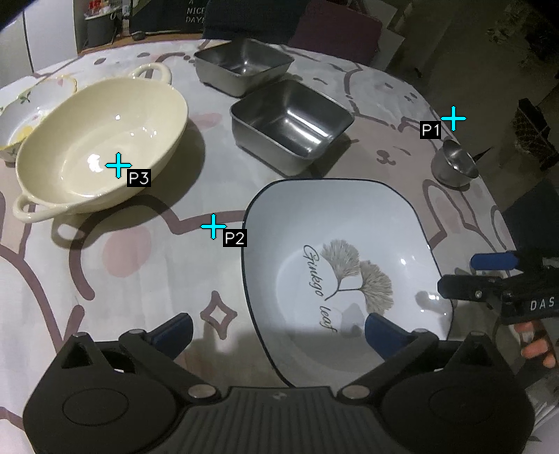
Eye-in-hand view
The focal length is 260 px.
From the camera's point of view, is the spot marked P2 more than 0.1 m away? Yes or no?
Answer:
Yes.
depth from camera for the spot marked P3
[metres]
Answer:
0.219 m.
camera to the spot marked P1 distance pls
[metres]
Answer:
1.922 m.
